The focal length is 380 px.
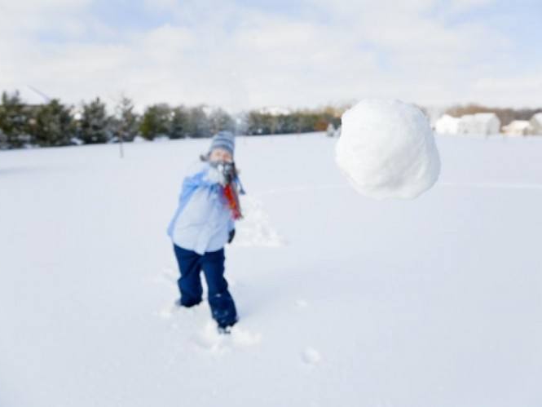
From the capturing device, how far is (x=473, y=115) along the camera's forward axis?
2.68ft

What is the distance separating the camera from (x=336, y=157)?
61 cm

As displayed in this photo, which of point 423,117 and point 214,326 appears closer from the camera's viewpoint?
point 423,117

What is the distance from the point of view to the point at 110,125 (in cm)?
2356

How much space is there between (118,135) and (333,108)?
26.0 metres

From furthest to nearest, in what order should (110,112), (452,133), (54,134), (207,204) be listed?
(110,112)
(54,134)
(207,204)
(452,133)

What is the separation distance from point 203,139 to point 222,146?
26.8 meters

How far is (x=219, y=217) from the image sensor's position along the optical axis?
108 inches

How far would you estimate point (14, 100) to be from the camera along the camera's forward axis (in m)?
15.7

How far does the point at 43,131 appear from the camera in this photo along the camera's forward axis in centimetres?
1833

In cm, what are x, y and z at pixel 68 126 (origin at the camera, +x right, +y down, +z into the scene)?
(-1022, -386, 1944)

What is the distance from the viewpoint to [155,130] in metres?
27.8

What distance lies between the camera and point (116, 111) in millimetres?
22430

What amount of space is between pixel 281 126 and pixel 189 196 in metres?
1.25

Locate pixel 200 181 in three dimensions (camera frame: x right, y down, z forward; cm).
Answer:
(-49, -15, 267)

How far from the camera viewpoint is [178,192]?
27.8ft

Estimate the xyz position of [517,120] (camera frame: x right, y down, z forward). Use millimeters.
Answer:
(677, -229, 1033)

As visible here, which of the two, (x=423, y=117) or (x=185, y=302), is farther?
(x=185, y=302)

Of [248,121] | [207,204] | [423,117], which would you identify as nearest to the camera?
[423,117]

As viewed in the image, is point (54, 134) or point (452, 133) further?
point (54, 134)

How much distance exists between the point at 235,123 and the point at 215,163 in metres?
20.7

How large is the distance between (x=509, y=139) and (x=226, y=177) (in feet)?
85.8

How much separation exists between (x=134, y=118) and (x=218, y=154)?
2609cm
